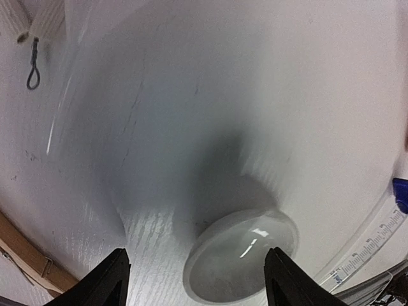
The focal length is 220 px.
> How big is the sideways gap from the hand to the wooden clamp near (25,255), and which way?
3.6 inches to the left.
